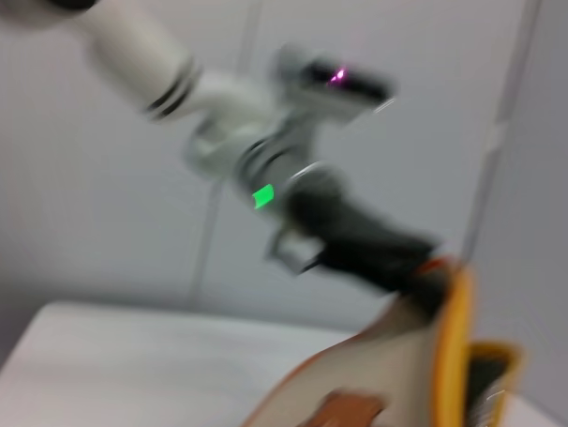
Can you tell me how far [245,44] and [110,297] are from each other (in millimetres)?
337

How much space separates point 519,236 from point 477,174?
3.99 inches

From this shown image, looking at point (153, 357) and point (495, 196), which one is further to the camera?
point (495, 196)

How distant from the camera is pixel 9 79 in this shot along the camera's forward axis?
1.983 ft

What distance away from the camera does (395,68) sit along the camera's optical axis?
71.3cm

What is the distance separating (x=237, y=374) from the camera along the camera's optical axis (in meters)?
0.558

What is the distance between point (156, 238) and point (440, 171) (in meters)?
0.382

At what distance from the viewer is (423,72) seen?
724 millimetres

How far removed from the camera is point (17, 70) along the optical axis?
604mm

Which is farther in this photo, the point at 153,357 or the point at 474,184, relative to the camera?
the point at 474,184

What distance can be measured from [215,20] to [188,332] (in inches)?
13.85

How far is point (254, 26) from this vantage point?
2.150 ft

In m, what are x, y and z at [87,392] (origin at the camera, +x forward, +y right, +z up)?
(0.470, -0.161, -0.147)

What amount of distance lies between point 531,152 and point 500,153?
0.150 feet

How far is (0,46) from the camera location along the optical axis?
0.596 meters

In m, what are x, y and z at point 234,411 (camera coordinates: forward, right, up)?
(0.487, -0.042, -0.169)

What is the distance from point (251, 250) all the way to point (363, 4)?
0.328 meters

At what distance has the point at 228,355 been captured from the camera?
1.968 feet

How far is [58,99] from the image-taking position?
62.0cm

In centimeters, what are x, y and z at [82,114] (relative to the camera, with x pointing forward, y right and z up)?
(63.0, -22.2, 10.8)
